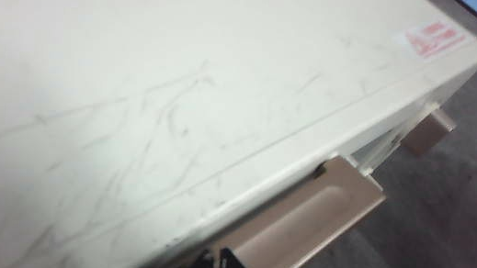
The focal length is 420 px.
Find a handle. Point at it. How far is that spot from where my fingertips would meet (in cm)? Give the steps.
Where the fingertips would meet: pixel (217, 246), depth ≈ 13.3 cm
Handle: pixel (307, 221), depth ≈ 15.5 cm
Ahead = object depth − fingertip depth = 15.5 − 13.3 = 2.2 cm
Right of the fingertips ≈ 3.3 cm
Down from the fingertips ≈ -0.5 cm
Distance = √(ahead² + right² + down²) = √(2.2² + 3.3² + (-0.5)²) = 4.0 cm
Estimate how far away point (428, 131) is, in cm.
26.4
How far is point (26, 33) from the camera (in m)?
0.15
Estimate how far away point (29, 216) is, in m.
0.12
